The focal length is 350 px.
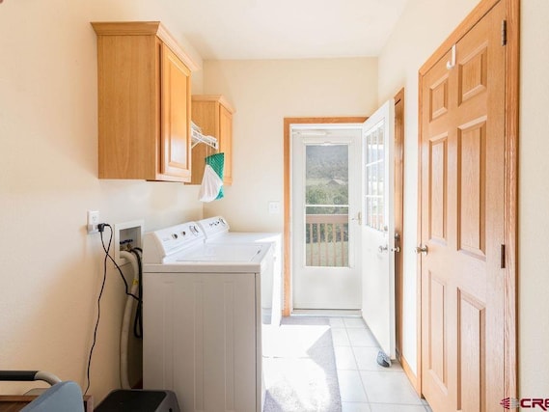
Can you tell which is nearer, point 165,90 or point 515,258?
point 515,258

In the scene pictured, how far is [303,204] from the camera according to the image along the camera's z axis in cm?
363

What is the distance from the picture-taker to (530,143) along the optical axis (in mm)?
1120

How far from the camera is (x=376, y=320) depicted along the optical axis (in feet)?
9.30

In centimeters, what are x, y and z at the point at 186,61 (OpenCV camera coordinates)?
(-51, -84, 200)

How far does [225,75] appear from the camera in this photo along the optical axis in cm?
340

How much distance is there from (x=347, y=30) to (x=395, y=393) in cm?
263

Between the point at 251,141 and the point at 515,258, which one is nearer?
the point at 515,258

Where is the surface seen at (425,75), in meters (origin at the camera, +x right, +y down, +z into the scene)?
(0.86, -0.74, 2.03)

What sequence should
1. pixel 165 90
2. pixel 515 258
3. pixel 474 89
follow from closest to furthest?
pixel 515 258 → pixel 474 89 → pixel 165 90

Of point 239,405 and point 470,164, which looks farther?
point 239,405

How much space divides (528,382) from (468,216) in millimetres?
636

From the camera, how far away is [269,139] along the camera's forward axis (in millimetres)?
3389

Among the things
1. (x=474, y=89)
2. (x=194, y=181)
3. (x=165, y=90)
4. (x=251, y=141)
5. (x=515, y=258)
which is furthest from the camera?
(x=251, y=141)

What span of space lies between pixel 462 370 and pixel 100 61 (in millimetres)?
2202

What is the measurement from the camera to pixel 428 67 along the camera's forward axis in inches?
77.4

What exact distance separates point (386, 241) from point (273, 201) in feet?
4.03

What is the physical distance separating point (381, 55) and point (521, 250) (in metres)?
2.53

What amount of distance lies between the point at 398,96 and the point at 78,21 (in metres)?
2.09

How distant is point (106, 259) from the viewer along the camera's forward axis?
1.73 metres

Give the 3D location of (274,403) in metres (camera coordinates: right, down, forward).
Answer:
(0.00, 1.17, 2.06)

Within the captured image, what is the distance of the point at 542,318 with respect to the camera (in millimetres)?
1066

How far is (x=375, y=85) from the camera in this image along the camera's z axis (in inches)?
131
